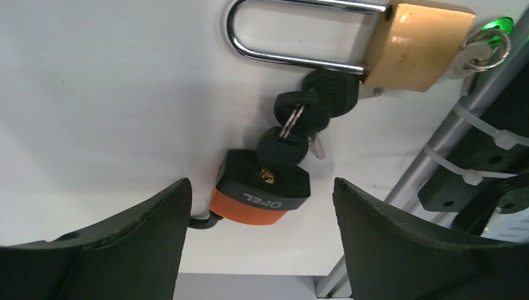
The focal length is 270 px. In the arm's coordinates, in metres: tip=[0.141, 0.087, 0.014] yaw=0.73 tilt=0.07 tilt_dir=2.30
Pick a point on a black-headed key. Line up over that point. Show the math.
Black-headed key: at (283, 150)
Spot straight below the gripper: (263, 183)
Offset right in the image: about 0.009 m
Offset up in the image: about 0.033 m
Image right, in the arm's axes = (cos(yaw), sin(yaw)) = (cos(0.73), sin(0.73)) = (0.745, 0.667)
Image up, in the arm's axes = (-sin(yaw), cos(yaw)) = (-0.667, 0.745)
Move = offset right * image right + offset up * image up = 0.009 * (0.745, 0.667) + 0.033 * (-0.667, 0.745) = (-0.015, 0.031) m
Goal = tip + move = (0.141, 0.087) + (-0.015, 0.031) = (0.126, 0.118) m
Distance to move = sqrt((-0.015)^2 + 0.031^2) = 0.034 m
Already lined up (within 0.02 m)? 0.034 >= 0.02, so no
